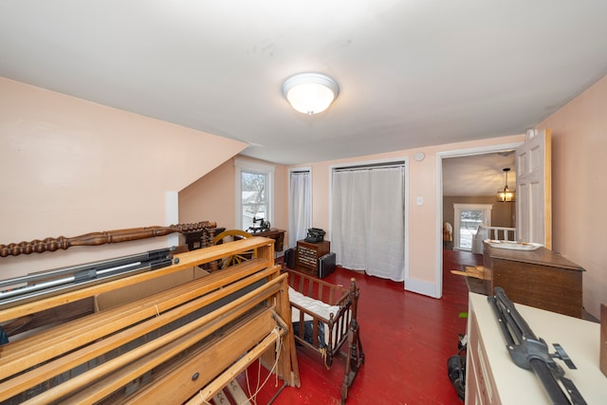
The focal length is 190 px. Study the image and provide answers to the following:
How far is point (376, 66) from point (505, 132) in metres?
2.04

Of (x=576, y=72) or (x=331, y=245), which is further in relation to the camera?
(x=331, y=245)

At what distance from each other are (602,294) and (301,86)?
6.98ft

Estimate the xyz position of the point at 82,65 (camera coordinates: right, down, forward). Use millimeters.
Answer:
(-1181, -732, 1042)

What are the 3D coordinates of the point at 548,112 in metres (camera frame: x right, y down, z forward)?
(2.02, -0.74, 1.61)

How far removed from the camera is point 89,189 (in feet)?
4.74

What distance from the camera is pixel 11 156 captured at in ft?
3.89

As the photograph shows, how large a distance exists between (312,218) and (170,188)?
2582mm

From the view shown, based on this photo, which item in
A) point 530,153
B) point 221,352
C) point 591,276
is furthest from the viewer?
point 530,153

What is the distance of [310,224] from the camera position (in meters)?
3.95

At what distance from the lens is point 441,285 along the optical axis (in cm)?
268

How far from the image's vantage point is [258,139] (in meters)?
2.31

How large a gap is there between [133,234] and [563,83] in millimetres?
3161

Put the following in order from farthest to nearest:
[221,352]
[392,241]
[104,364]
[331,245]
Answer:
1. [331,245]
2. [392,241]
3. [221,352]
4. [104,364]

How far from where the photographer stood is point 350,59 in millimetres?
993

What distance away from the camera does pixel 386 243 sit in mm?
3201

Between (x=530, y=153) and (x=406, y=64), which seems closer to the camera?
(x=406, y=64)

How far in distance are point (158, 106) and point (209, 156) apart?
2.15ft

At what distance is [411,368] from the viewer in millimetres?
1545

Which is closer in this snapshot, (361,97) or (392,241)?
(361,97)

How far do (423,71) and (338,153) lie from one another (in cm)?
198

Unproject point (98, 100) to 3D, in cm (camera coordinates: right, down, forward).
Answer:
(-148, -74, 140)

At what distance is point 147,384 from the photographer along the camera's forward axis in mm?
766
